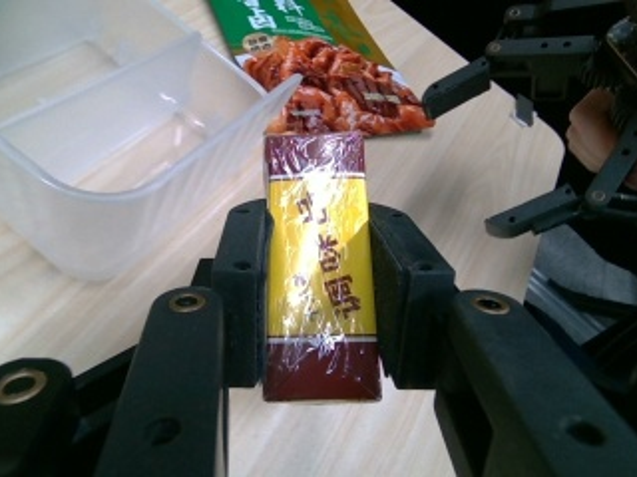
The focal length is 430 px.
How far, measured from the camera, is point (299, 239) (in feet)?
0.350

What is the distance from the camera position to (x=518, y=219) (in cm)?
21.2

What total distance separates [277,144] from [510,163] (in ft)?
1.172

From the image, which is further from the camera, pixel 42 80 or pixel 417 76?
pixel 417 76

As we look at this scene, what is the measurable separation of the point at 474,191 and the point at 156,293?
273 millimetres

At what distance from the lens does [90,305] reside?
0.196 meters

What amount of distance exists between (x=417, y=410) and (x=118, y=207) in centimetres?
19.5

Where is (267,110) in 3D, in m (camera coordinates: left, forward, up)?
(0.023, 0.190, 0.057)

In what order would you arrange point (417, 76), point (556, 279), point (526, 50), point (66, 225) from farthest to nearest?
point (556, 279), point (417, 76), point (526, 50), point (66, 225)

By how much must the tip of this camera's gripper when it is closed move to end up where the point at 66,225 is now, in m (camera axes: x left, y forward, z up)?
(0.090, 0.034, 0.007)

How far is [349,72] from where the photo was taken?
1.182ft

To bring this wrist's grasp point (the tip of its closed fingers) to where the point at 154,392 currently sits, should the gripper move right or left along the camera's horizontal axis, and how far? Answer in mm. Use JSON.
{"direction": "left", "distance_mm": 23}

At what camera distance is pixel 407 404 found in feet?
0.803

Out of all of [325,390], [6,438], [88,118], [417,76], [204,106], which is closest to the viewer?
[6,438]

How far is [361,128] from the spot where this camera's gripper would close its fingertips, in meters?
0.246

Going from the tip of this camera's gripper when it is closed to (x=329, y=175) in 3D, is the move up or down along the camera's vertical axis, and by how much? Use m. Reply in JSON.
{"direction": "up", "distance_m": 0.018}

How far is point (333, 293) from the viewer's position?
0.333ft

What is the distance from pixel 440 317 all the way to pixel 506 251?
0.294 meters

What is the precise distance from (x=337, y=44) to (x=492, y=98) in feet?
0.629

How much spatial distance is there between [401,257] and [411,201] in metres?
0.249

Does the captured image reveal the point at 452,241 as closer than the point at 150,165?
No

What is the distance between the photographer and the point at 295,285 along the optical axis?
10.2 centimetres

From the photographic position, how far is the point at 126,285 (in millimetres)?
208

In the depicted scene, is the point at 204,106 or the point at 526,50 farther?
the point at 204,106

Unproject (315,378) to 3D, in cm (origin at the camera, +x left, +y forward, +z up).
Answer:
(0.1, 9.6, -3.1)

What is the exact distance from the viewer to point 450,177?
0.366 metres

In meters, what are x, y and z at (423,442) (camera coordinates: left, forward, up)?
(-0.056, 0.238, -0.111)
